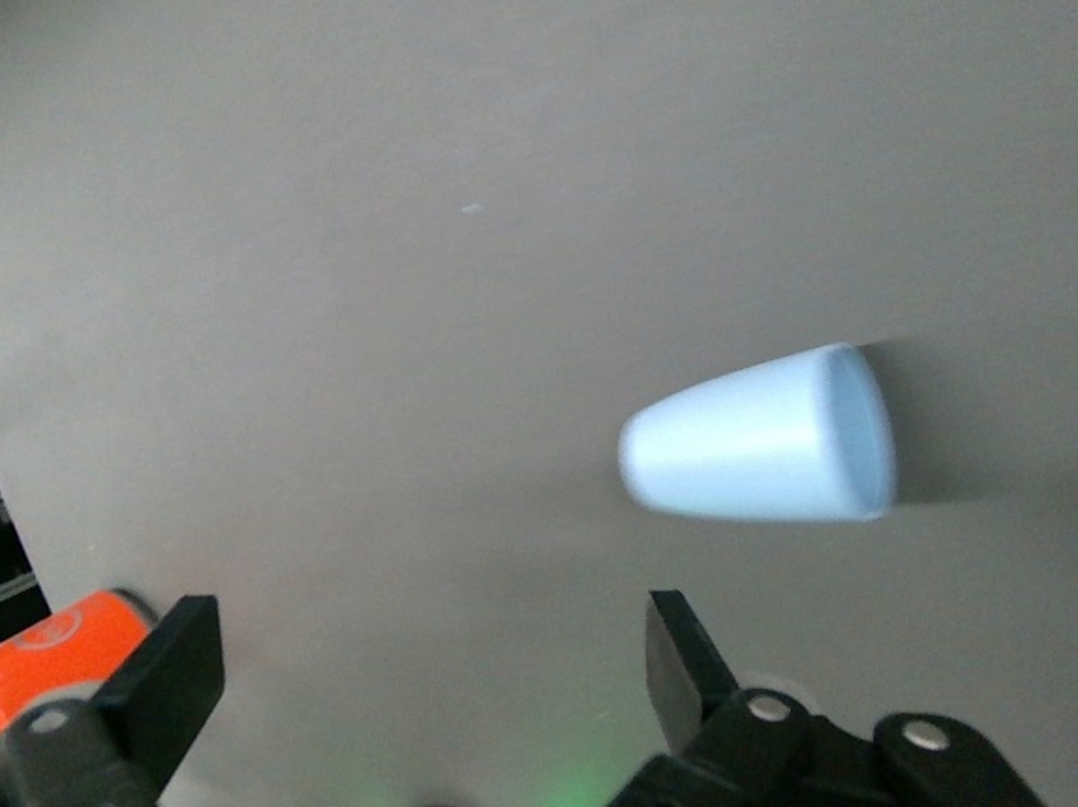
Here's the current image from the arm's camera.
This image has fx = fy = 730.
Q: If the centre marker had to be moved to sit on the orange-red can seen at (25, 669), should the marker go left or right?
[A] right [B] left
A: B
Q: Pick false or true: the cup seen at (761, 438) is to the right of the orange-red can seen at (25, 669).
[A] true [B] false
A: A
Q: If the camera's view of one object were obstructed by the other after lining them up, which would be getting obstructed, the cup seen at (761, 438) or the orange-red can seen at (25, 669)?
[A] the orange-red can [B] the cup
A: A
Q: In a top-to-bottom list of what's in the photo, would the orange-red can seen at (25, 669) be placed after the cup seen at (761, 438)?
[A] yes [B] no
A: A
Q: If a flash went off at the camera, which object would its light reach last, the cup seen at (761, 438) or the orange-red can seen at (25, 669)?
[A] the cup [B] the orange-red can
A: B
